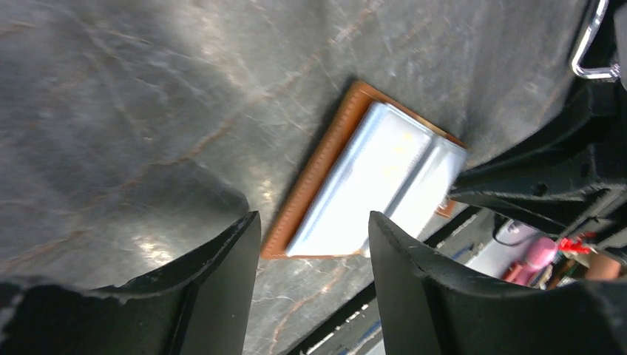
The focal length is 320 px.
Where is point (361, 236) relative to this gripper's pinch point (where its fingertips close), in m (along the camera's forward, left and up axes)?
(0.065, -0.031, -0.020)

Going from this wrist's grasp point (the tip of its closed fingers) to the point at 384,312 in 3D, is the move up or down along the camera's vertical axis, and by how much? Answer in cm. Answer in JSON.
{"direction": "down", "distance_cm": 2.9}

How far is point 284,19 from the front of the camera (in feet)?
0.371

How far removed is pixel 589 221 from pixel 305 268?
0.565ft

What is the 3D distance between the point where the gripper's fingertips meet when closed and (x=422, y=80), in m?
0.099

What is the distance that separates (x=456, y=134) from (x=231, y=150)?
175mm

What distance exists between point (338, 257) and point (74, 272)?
15.2 cm

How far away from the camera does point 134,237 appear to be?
0.122m

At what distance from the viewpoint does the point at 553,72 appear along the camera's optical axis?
0.927 ft

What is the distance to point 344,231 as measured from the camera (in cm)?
19.6

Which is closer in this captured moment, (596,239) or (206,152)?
(206,152)

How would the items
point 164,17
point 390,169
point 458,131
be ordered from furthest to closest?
point 458,131, point 390,169, point 164,17

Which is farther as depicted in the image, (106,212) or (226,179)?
(226,179)

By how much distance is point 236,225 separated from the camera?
122mm

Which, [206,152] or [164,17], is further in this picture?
[206,152]

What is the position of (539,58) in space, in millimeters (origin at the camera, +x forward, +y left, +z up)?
(252, -175, 96)

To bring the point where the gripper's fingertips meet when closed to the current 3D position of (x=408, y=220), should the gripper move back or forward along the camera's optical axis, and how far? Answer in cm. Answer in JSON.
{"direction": "forward", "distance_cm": 8.7}

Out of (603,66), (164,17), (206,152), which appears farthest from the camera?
(603,66)

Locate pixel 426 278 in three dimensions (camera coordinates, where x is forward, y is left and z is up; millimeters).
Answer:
(76, -25, -24)

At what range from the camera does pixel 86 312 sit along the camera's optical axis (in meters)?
0.040

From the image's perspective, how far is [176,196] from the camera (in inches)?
4.90

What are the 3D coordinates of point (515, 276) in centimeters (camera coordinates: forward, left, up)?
(73.6, -45.6, -22.7)

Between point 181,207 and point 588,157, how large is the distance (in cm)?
19.0

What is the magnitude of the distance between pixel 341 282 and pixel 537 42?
0.766ft

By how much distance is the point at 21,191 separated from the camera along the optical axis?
9.3 centimetres

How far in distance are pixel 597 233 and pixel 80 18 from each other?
0.272 m

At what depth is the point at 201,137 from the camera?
4.64 inches
